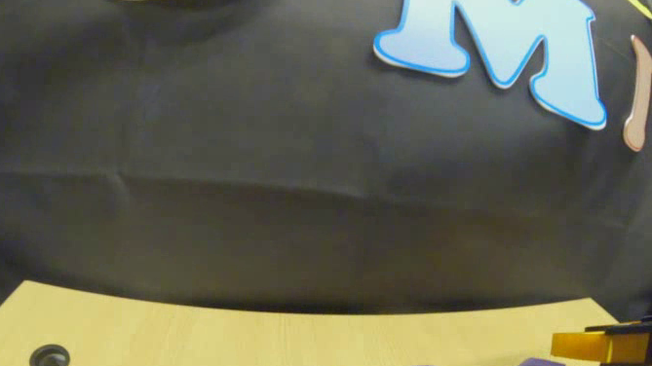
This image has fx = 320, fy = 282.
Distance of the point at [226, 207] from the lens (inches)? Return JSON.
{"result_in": 14.7}

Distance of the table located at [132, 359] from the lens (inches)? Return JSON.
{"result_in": 9.5}

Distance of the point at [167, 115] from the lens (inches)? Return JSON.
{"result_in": 13.5}

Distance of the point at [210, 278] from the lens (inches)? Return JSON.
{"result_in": 15.4}

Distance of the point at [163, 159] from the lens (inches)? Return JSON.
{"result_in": 13.9}

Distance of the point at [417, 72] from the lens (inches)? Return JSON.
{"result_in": 13.9}

